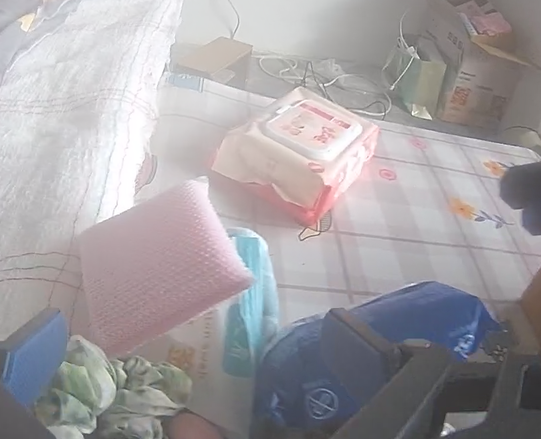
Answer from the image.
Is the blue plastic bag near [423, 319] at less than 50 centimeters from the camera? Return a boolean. true
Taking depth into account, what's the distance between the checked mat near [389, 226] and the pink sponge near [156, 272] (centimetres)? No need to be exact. 31 centimeters
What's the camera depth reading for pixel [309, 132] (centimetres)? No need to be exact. 48 centimeters
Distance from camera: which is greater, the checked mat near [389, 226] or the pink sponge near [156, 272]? the checked mat
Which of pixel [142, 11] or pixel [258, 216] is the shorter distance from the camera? pixel [258, 216]
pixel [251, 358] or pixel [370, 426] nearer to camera pixel [370, 426]
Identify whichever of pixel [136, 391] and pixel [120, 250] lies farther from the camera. pixel [120, 250]
